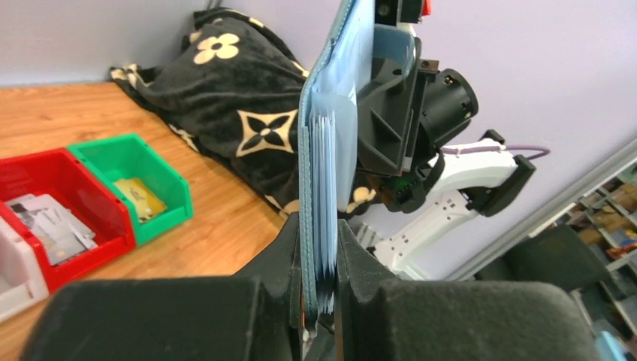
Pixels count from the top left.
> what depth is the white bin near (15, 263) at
0.369 meters, roughly.
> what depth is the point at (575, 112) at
0.704 meters, roughly.
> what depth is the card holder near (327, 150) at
0.104 meters, roughly.
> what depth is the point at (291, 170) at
0.724 meters, roughly.
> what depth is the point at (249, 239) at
0.673 meters, roughly.
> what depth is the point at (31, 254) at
0.365 meters, roughly.
